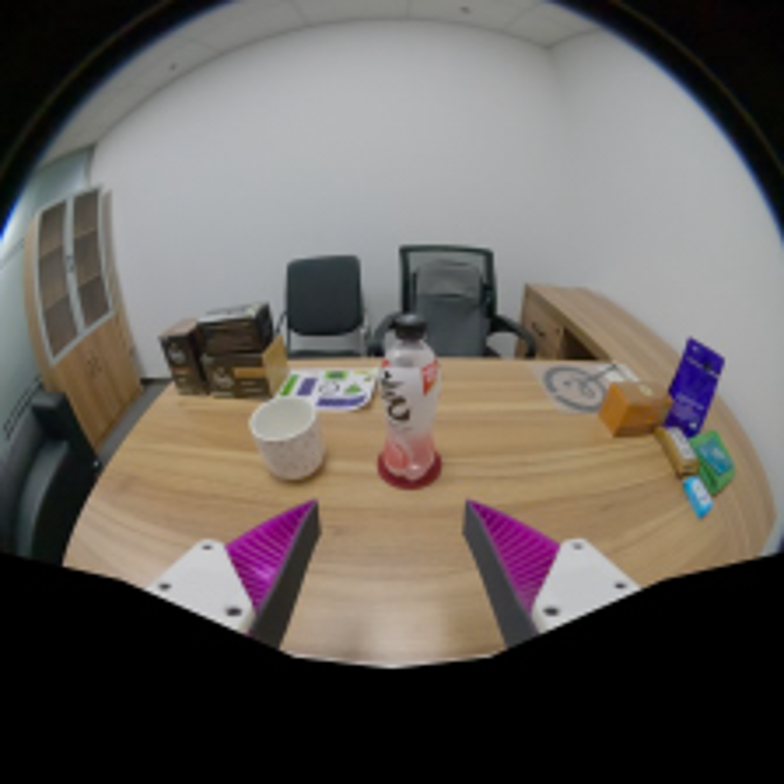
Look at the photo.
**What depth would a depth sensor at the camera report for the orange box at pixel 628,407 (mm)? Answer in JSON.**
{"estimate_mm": 396}

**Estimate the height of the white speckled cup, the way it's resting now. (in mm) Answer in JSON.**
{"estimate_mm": 90}

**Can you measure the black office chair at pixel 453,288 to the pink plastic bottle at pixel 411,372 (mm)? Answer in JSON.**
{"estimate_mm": 973}

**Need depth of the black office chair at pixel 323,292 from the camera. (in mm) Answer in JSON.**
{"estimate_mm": 1405}

